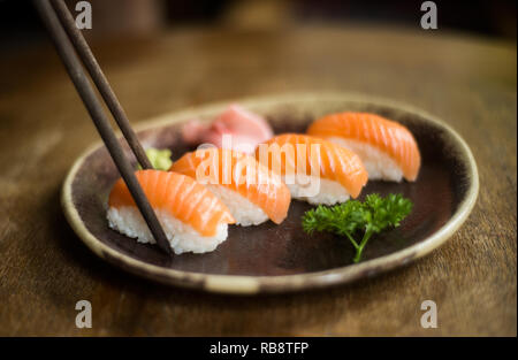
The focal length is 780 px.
the salmon nigiri sushi seen at [172, 212] depth (from camera): 41.8 centimetres
the white sushi rice seen at [170, 228] depth (from camera): 41.9 centimetres
spatial distance the green herb garnish seen at [358, 217] to the salmon nigiri sushi seen at [172, 212]: 9.9 centimetres
the green herb garnish seen at [358, 217] depth estimate: 40.6 centimetres
sensor-to-dark ceramic plate seen at [287, 238] distance: 42.6 centimetres
the dark ceramic plate seen at [287, 238] ↔ the white sushi rice seen at [170, 228] distance: 6.4 centimetres
further back: the spot at pixel [380, 158] or the spot at pixel [351, 214]: The spot at pixel [380, 158]
